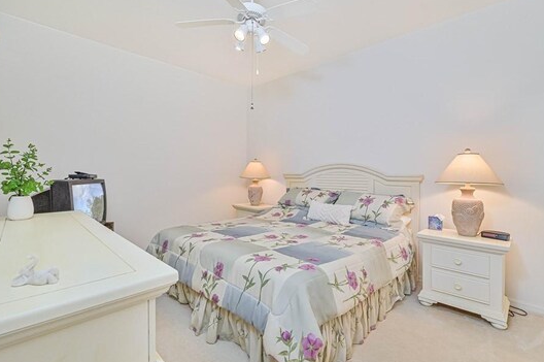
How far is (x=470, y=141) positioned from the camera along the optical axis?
8.28 feet

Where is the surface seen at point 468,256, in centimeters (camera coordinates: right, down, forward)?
(152, 58, 215)

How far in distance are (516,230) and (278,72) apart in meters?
3.29

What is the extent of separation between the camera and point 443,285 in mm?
2274

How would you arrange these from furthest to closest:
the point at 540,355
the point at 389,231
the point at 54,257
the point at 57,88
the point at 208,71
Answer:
the point at 208,71 → the point at 57,88 → the point at 389,231 → the point at 540,355 → the point at 54,257

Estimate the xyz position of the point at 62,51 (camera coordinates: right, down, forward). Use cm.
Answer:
(-215, -134, 306)

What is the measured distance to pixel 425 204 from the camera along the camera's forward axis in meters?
2.81

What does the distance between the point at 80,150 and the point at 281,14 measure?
8.41 feet

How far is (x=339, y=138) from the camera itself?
3.55m

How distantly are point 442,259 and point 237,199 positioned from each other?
3.12 m

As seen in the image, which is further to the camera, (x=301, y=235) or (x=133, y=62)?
(x=133, y=62)

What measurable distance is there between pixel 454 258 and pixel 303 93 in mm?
2723

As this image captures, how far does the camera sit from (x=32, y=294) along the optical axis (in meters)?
0.57

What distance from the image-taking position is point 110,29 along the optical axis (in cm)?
298

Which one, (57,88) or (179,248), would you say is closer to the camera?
(179,248)

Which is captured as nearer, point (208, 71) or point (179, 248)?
point (179, 248)

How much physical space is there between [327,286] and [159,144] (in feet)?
9.80

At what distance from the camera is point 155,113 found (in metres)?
3.74

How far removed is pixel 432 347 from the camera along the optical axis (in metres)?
1.82

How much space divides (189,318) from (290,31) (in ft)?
9.09

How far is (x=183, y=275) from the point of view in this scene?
7.36ft

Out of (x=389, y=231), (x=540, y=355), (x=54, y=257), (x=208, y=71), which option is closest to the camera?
(x=54, y=257)

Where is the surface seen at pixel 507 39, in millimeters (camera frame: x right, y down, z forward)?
(2005, -1202, 2318)
